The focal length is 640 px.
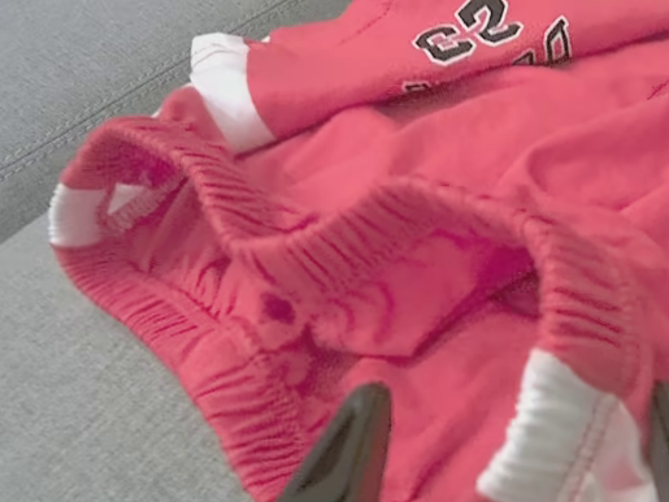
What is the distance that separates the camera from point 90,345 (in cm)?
20.3

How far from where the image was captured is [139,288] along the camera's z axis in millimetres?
190

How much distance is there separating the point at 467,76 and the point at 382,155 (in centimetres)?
4.7

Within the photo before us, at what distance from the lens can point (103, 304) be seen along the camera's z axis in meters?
0.193

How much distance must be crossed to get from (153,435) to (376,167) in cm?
9.1

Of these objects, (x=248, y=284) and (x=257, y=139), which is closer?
(x=248, y=284)

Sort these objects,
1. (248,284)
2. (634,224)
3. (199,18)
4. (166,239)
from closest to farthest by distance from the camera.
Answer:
(634,224)
(248,284)
(166,239)
(199,18)

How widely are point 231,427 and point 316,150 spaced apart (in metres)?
0.103

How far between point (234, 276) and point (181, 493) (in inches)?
2.10

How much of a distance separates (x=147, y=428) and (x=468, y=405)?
0.273 ft

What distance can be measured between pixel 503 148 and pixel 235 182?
71 mm

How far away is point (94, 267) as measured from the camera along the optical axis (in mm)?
197

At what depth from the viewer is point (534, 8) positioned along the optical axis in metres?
0.218

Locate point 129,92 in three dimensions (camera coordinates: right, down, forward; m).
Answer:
(-0.118, -0.092, 0.446)

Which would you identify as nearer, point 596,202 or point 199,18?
point 596,202

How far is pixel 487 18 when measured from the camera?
222mm

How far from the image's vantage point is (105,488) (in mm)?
159

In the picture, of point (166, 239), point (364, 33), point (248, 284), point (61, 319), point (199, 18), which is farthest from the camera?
point (199, 18)

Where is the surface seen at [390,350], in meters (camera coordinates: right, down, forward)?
(0.012, 0.022, 0.144)

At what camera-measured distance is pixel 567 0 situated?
0.216 m

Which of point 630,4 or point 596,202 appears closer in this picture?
point 596,202

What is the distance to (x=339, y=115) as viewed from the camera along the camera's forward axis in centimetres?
22.1

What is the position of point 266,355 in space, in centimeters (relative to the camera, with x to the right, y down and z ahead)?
(-1.4, 2.3, 14.8)
